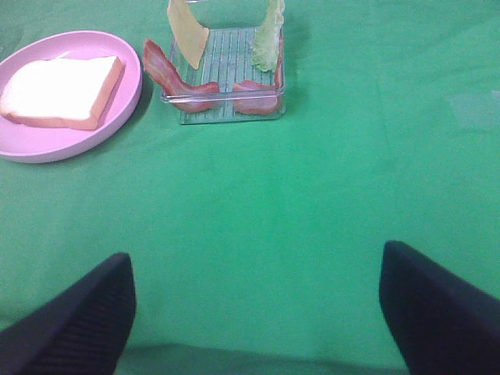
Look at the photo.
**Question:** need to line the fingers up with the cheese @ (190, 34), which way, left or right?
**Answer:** Left!

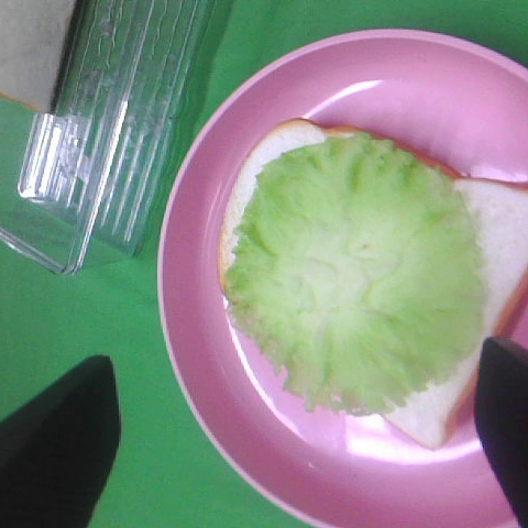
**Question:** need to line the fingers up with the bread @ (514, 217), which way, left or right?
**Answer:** Right!

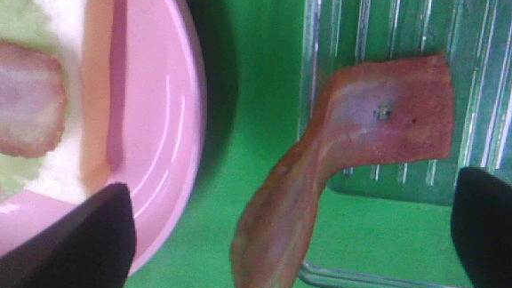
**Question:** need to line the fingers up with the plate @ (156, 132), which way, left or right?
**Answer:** Left!

